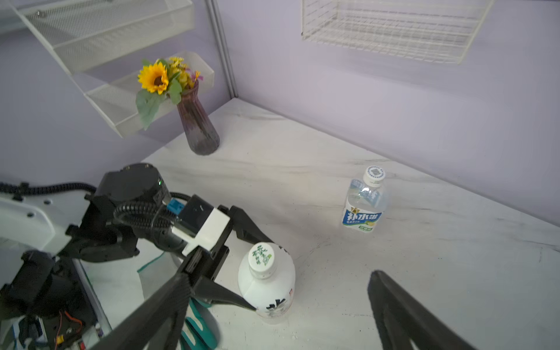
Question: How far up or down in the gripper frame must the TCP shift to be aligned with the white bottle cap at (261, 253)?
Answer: down 3.2 in

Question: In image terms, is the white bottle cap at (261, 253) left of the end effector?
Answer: yes

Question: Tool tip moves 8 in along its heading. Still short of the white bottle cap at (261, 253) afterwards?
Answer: no

